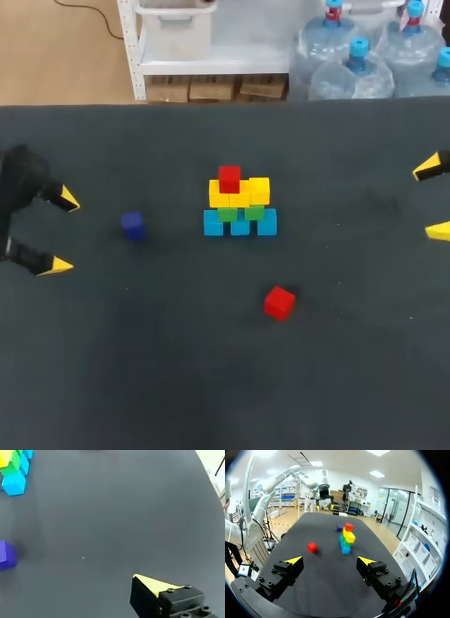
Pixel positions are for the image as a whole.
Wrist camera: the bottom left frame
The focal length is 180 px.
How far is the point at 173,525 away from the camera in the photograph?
10.30 inches

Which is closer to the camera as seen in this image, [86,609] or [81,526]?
[86,609]

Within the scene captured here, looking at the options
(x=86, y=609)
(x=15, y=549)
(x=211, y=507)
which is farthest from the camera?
(x=211, y=507)

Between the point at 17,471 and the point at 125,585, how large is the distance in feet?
0.775

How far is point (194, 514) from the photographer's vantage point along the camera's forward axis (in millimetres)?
270

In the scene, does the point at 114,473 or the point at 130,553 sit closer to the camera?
the point at 130,553

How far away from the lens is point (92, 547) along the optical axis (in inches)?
9.70

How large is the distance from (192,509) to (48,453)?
0.919ft

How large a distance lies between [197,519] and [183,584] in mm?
100

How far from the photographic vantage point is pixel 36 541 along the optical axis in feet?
0.808

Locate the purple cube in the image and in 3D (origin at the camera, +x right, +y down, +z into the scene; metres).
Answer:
(2, 553), at (-0.139, 0.029, 0.206)

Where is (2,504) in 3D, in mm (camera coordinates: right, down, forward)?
(-185, -47, 269)

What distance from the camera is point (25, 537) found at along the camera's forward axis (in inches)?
9.73

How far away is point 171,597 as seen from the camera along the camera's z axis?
78mm

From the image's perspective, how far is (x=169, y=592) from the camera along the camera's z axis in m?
0.085

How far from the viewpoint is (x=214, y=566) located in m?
0.238

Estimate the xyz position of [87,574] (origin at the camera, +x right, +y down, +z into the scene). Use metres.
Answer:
(-0.031, 0.052, 0.232)

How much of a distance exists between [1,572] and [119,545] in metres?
0.171
